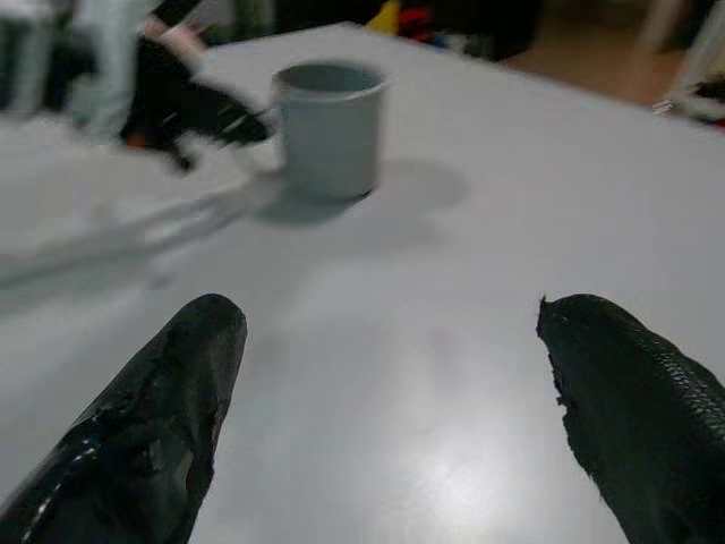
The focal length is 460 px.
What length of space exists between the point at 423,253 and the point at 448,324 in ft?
0.23

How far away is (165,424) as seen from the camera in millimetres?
65

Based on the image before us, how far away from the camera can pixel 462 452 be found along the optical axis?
20.8cm

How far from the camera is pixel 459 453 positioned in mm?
207

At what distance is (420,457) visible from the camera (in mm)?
207

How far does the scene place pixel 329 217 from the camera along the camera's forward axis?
35.3cm

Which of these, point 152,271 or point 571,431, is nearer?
point 571,431

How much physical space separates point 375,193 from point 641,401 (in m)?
0.32

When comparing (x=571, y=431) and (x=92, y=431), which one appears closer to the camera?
(x=92, y=431)

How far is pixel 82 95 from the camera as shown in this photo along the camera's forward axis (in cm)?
23.7

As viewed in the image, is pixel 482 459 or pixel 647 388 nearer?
pixel 647 388

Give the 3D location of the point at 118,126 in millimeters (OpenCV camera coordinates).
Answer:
(-143, -82, 267)

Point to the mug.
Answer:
[330, 128]

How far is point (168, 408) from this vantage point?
0.216 feet

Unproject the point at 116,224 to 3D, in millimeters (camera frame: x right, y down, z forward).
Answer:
(-179, -31, 331)

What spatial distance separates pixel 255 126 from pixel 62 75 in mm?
122

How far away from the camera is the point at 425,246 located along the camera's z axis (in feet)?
1.07
